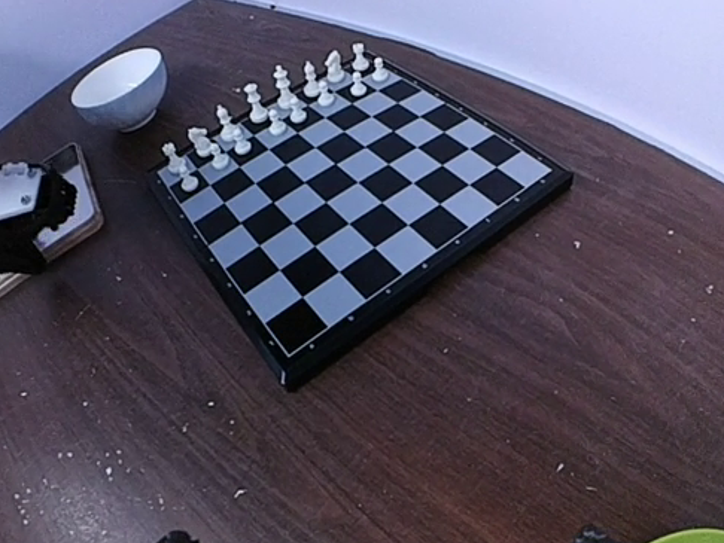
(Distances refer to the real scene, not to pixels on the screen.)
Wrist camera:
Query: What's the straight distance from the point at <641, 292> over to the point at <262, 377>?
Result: 27.6 cm
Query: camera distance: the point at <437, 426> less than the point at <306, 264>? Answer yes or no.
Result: yes
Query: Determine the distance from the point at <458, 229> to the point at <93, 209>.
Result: 34.7 cm
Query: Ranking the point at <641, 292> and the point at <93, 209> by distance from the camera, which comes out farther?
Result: the point at <93, 209>
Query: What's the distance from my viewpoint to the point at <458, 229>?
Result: 36.3 cm
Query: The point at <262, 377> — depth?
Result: 33.3 cm
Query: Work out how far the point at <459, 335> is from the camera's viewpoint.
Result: 33.2 cm
